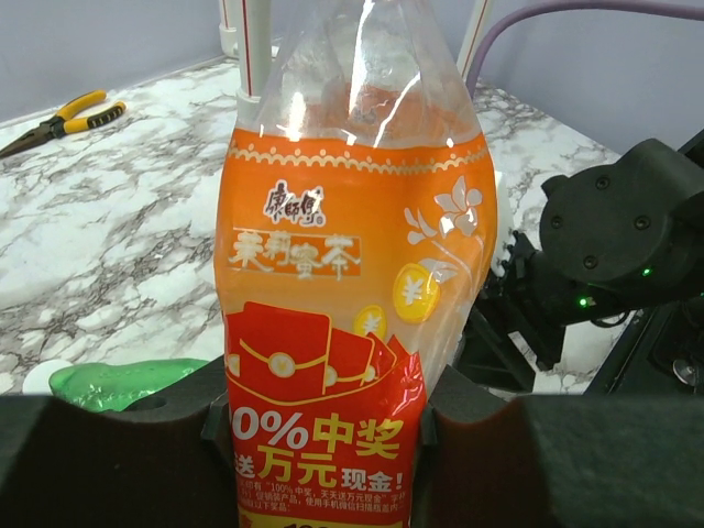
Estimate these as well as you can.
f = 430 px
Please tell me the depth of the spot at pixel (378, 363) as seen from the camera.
Approximately 7.3 centimetres
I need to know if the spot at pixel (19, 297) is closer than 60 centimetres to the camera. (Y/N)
Y
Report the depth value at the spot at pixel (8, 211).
Approximately 46.4 centimetres
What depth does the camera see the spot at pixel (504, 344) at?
Approximately 30.8 centimetres
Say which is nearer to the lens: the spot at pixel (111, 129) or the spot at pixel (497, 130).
The spot at pixel (111, 129)
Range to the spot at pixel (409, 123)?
Approximately 8.0 centimetres
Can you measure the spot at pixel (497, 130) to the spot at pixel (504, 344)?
Approximately 48.1 centimetres
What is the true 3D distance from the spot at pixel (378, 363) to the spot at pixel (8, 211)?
Approximately 55.2 centimetres
